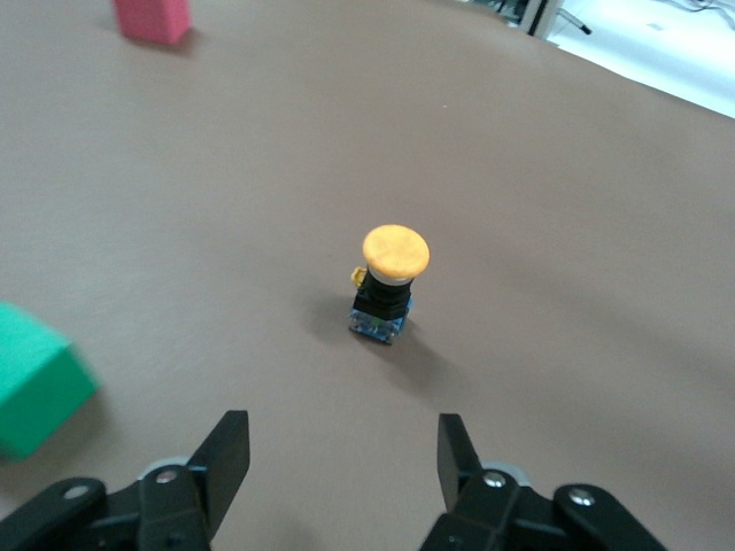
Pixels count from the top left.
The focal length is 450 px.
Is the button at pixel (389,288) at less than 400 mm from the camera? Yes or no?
yes
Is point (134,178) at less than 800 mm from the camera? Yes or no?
yes
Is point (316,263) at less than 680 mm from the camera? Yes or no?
yes
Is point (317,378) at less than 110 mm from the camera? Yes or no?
no
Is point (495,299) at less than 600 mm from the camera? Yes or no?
yes
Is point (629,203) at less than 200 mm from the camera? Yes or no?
no
